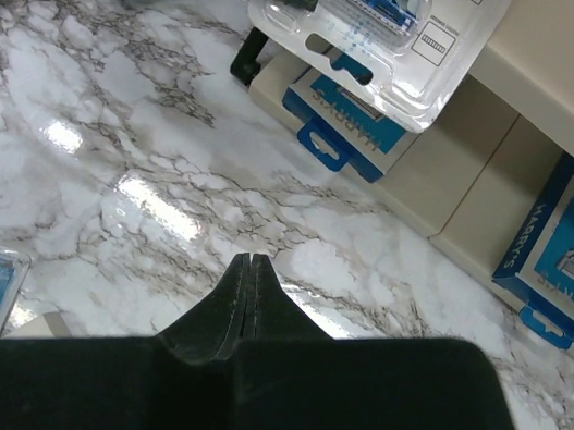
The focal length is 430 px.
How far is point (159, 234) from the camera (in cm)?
39.8
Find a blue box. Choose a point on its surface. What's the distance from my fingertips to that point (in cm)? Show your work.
Where the fingertips would meet: at (252, 264), depth ≈ 14.9 cm
Blue box: at (558, 262), depth ≈ 37.4 cm
Ahead = object depth - fingertip depth = 37.4 - 14.9 = 22.5 cm
Right of the fingertips ≈ 26.1 cm
Down from the fingertips ≈ 2.9 cm
Straight-line distance = √(ahead² + right² + down²) = √(22.5² + 26.1² + 2.9²) = 34.6 cm
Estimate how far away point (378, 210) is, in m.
0.43
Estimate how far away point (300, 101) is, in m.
0.38
